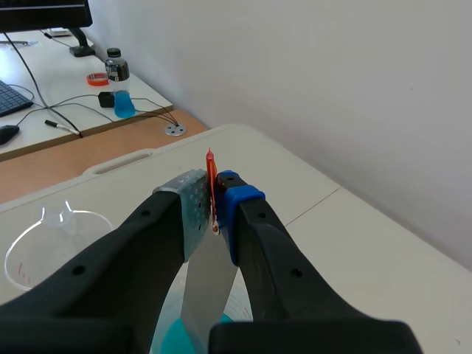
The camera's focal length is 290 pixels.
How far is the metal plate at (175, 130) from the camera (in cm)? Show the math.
Real size ≈ 7.1 cm
Opposite edges: (164, 130), (186, 130)
Apparent size = 186 - 164 = 22 px
Depth = focal length * real size / apparent size = 290 * 7.1 / 22 = 93.6 cm
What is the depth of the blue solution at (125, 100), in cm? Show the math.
Real size ≈ 9.1 cm
Opposite edges: (125, 91), (125, 118)
Apparent size = 118 - 91 = 27 px
Depth = focal length * real size / apparent size = 290 * 9.1 / 27 = 97.7 cm
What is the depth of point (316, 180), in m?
0.513
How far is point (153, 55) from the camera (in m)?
1.090
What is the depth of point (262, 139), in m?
0.598
